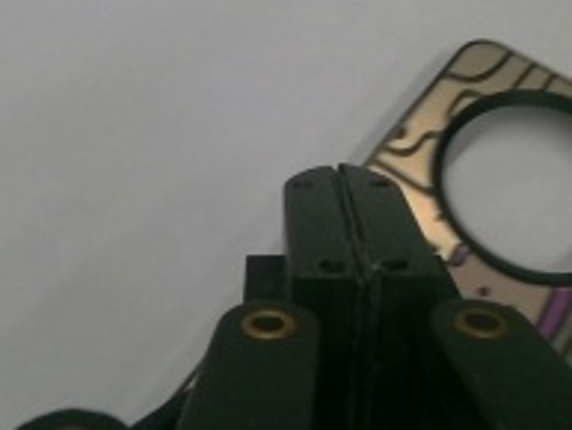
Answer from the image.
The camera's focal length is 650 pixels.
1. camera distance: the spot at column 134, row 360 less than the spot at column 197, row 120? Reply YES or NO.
YES
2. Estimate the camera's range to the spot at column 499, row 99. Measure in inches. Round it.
7
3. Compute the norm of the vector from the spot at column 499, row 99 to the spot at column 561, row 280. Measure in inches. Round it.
2
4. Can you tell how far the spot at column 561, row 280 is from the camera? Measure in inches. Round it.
6
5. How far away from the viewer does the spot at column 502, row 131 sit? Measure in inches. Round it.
7
